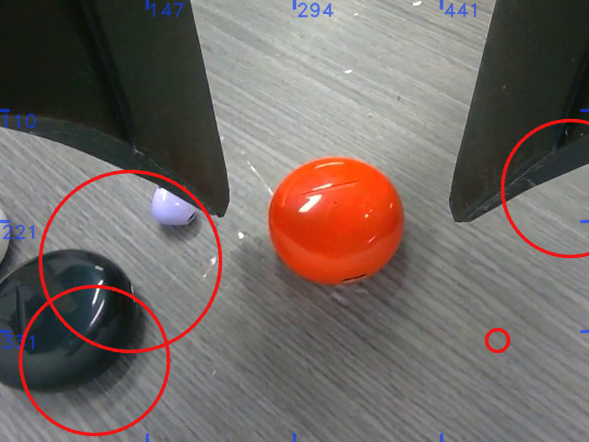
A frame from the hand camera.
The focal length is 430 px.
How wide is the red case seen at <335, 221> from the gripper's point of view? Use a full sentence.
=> The real width of the red case seen at <335, 221> is roughly 1.9 in.
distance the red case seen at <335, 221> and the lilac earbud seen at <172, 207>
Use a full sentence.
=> Going straight from the red case seen at <335, 221> to the lilac earbud seen at <172, 207> covers 2.5 in.
